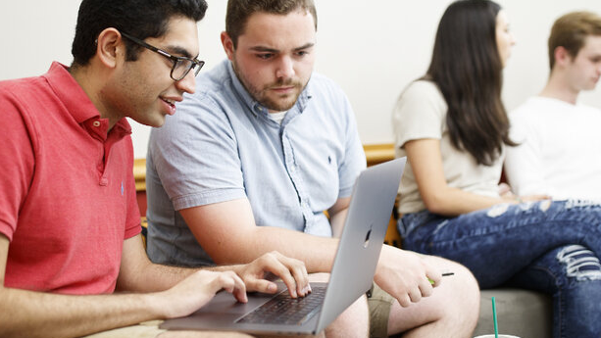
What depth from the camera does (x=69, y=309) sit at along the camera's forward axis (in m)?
1.08

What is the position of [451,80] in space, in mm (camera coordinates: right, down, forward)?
(457, -267, 2228)

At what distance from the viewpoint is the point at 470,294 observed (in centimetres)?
170

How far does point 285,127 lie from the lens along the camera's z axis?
5.62 ft

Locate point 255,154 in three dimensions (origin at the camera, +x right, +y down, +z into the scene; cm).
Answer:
(-10, -3, 165)

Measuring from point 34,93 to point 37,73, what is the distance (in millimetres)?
1002

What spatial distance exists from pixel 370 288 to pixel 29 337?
601 millimetres

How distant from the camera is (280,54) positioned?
158 cm

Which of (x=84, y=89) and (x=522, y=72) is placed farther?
(x=522, y=72)

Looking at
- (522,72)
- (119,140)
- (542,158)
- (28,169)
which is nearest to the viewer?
(28,169)

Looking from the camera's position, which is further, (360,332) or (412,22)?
(412,22)

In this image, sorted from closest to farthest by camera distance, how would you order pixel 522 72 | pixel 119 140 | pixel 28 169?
pixel 28 169, pixel 119 140, pixel 522 72

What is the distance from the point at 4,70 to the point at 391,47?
1.36 metres

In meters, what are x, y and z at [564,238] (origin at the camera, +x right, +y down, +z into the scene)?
(0.69, 0.18, 1.91)

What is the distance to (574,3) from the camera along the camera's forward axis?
10.5 feet

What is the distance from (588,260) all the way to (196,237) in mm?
1019

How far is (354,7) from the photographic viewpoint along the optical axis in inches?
104

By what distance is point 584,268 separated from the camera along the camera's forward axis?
1.87 m

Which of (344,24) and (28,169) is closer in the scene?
(28,169)

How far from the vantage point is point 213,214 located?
1502 millimetres

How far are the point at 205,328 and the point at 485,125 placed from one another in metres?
1.36

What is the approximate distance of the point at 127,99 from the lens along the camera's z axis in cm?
127

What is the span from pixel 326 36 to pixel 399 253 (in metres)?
1.28
